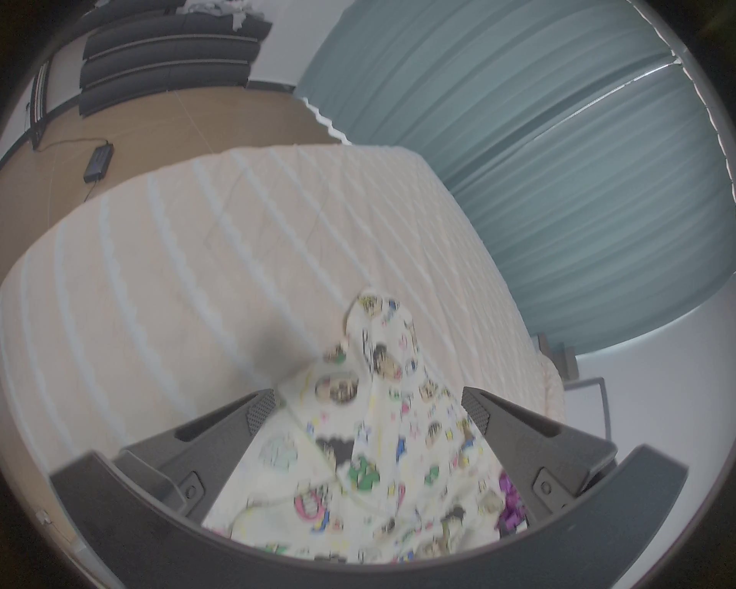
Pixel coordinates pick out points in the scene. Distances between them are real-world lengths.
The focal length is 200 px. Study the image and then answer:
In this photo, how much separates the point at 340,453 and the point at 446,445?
240 millimetres

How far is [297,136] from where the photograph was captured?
1.10 meters

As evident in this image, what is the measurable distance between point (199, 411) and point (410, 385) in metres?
0.29

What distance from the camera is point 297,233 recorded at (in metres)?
0.29

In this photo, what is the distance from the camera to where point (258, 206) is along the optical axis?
0.26 m

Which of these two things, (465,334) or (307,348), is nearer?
(307,348)

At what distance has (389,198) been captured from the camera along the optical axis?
0.50 m

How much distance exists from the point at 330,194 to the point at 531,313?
1691 mm

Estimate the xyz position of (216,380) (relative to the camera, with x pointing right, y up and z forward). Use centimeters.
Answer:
(-15.2, -8.8, 16.1)

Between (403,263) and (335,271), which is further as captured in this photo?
(403,263)

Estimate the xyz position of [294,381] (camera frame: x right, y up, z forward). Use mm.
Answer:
(-83, -100, 209)

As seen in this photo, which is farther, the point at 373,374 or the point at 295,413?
the point at 373,374

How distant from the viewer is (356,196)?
16.20 inches

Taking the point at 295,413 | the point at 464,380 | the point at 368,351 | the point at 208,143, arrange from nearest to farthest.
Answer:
the point at 295,413 → the point at 368,351 → the point at 464,380 → the point at 208,143

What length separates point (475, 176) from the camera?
1015 millimetres

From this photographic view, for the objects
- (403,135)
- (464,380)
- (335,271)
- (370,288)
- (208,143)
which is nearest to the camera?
(335,271)

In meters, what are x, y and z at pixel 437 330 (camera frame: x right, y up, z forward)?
(0.152, -0.077, 0.410)

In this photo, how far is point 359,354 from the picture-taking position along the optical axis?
0.26 meters

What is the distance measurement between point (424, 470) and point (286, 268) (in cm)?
38.8

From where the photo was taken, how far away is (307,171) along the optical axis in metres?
0.35

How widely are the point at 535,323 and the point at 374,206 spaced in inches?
66.16

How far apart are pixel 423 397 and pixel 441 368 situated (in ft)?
0.27

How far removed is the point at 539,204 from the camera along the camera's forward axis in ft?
2.96
